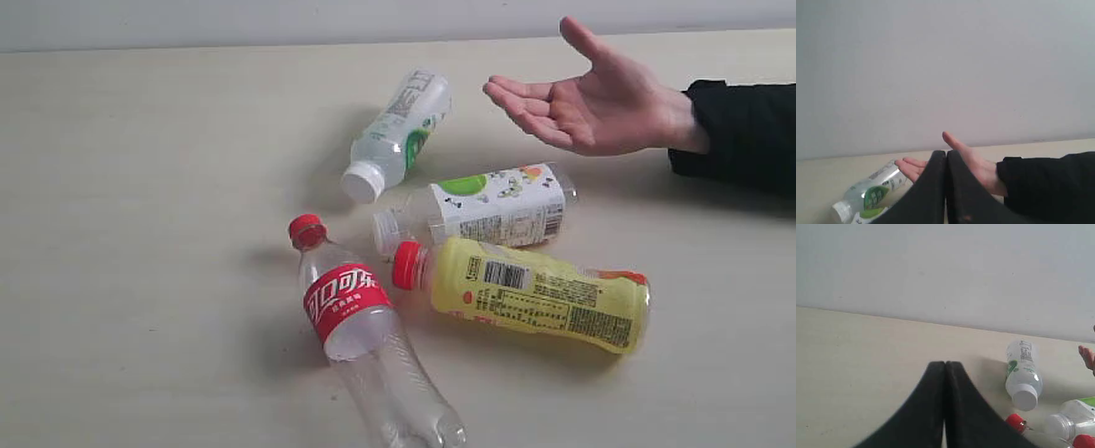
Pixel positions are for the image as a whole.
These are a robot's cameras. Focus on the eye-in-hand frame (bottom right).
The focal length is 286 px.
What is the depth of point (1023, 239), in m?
0.690
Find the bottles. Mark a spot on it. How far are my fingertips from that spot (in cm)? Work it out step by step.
Where the fingertips would meet: pixel (948, 382), depth ≈ 12.0 cm
Bottles: pixel (1023, 374), depth ≈ 46.9 cm
Forward = object depth - fingertip depth = 46.9 - 12.0 = 34.9 cm
Right of the fingertips ≈ 12.6 cm
Down from the fingertips ≈ 8.0 cm
Distance = √(forward² + right² + down²) = √(34.9² + 12.6² + 8.0²) = 38.0 cm
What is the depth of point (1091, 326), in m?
0.843
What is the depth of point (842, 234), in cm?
61.7
